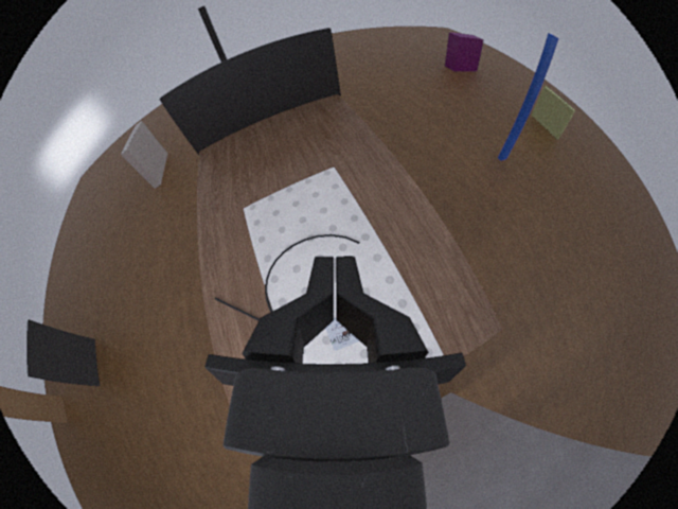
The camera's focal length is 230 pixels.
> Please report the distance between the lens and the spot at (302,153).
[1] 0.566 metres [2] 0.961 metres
1
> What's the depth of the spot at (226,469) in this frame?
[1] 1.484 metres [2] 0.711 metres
2
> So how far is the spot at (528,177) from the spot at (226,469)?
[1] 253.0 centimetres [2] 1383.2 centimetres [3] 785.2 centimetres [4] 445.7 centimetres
1
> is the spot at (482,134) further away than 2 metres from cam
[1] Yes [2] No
2
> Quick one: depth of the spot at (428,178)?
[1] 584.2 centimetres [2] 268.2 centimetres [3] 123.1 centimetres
3
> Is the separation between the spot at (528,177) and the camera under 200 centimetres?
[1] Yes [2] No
1
